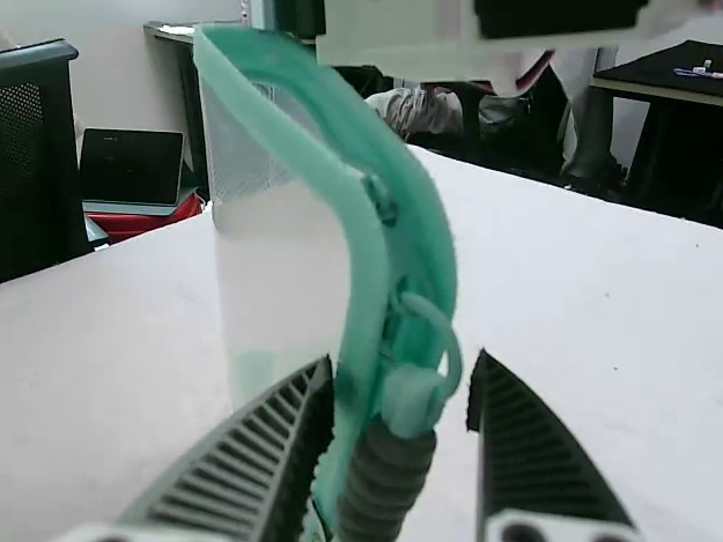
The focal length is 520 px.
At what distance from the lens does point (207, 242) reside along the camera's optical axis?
1.729 feet

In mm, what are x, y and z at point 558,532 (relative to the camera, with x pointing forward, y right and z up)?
(73, 28, -37)

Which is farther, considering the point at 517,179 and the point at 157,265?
the point at 517,179

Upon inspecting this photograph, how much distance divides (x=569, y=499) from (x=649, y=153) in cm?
169.3

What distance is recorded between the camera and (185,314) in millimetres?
420

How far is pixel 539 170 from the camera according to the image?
1976 mm

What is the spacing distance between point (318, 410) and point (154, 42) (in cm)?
249.3

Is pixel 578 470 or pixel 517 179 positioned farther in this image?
pixel 517 179

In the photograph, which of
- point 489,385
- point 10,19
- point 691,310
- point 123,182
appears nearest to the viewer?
point 489,385

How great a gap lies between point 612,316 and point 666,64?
1636 millimetres

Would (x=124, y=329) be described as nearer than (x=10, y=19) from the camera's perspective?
Yes

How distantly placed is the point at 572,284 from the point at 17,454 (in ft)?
1.41

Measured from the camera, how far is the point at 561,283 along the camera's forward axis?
46.7 centimetres

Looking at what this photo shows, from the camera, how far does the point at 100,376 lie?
0.36m

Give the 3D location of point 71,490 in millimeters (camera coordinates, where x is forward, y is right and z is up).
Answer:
(281, -155, -118)

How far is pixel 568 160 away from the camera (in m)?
1.91

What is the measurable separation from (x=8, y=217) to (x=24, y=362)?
267mm

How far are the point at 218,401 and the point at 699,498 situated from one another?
11.10 inches

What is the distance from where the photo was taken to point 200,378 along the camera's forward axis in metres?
0.36

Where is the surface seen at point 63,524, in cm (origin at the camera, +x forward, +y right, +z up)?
(26.3, -15.0, -12.8)

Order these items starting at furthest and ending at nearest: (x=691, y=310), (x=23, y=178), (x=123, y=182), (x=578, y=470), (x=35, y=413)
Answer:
1. (x=123, y=182)
2. (x=23, y=178)
3. (x=691, y=310)
4. (x=35, y=413)
5. (x=578, y=470)

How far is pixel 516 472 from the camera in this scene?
9.0cm

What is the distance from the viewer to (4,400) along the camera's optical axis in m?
0.34
